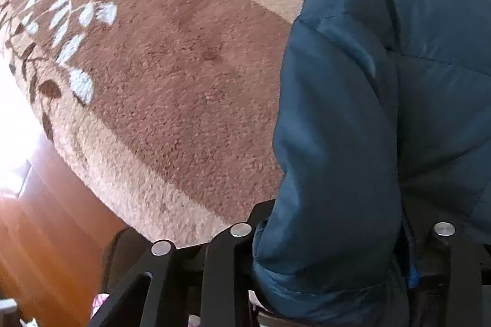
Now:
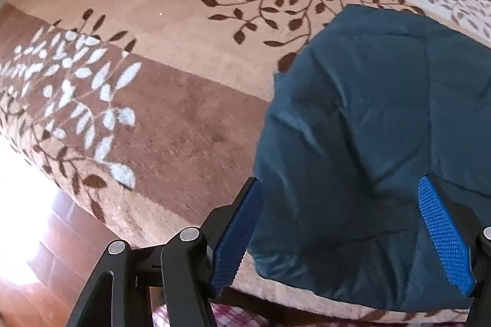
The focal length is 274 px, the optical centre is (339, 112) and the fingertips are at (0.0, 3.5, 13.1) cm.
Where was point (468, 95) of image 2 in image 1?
out of view
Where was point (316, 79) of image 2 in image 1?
out of view
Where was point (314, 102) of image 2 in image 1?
[372, 26]
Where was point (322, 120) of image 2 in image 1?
[381, 54]
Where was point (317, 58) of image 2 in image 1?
out of view
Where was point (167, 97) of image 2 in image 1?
out of view
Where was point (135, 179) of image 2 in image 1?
[93, 93]
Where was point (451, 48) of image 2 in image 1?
out of view
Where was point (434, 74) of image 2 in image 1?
out of view
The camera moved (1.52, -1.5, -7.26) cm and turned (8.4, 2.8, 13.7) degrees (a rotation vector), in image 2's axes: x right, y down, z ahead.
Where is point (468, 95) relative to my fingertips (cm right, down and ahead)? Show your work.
Same point in image 1: out of view, so can't triangulate
Depth ≈ 23.5 cm
Right of the camera ≈ 12.1 cm
Down from the camera ≈ -1.6 cm
Offset = (right, down, depth) − fingertips = (12.1, -1.6, 23.5) − (0.0, 3.5, 13.1) = (12.1, -5.1, 10.4) cm
Would closing now pinch that exact spot? no
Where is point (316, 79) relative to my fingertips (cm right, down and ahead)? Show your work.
Same point in image 1: out of view, so can't triangulate
Depth ≈ 21.1 cm
Right of the camera = (x − centre x) × depth ÷ focal length = (316 − 339) × 21.1 ÷ 274 = -1.8 cm
Down from the camera = (y − centre y) × depth ÷ focal length = (79 − 112) × 21.1 ÷ 274 = -2.5 cm
Offset = (right, down, depth) − fingertips = (-1.8, -2.5, 21.1) − (0.0, 3.5, 13.1) = (-1.8, -6.0, 8.0) cm
Would closing now pinch that exact spot? no
